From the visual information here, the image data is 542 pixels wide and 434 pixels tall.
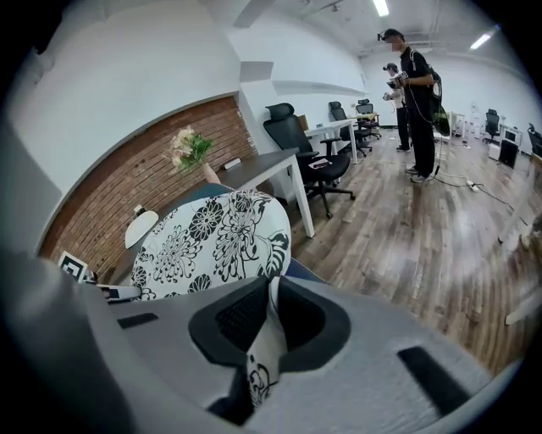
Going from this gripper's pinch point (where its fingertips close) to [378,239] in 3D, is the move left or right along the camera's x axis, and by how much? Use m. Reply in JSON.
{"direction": "right", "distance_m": 0.819}

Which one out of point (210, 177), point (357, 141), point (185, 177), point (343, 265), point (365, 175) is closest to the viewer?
point (210, 177)

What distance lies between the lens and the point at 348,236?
93.4 cm

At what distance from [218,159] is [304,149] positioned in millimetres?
868

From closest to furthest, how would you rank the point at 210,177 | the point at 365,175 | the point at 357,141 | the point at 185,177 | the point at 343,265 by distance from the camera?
the point at 210,177 → the point at 343,265 → the point at 185,177 → the point at 365,175 → the point at 357,141

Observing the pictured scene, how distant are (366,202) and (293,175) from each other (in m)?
0.91

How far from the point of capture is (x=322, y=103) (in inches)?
67.51

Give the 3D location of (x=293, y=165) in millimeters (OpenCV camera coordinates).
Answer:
(126, -285, 721)

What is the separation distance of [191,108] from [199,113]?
0.09 meters

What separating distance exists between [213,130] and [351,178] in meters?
1.72

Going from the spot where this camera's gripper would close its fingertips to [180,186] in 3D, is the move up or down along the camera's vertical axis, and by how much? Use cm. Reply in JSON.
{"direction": "up", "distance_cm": 30.7}

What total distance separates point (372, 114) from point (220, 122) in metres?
3.51

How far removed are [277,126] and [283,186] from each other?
2.137 feet

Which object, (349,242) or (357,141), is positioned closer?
(349,242)

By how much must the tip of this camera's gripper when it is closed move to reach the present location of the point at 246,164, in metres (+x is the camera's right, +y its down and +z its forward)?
(-0.163, -0.387, 0.721)

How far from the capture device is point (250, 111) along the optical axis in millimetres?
1026

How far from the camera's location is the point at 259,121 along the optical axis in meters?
1.08

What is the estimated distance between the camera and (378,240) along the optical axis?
79.2 cm

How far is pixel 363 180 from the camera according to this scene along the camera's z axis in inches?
55.22

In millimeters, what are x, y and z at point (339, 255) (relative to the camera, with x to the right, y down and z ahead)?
(489, 302, 846)

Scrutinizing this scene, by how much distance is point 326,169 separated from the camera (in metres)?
1.04

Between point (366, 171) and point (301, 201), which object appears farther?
point (366, 171)

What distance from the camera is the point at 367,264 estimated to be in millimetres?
712

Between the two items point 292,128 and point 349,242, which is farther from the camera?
point 292,128

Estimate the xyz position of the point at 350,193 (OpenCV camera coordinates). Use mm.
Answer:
(831, -217, 1230)

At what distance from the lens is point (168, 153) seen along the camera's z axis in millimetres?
867

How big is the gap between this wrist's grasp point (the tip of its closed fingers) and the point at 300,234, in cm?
107.1
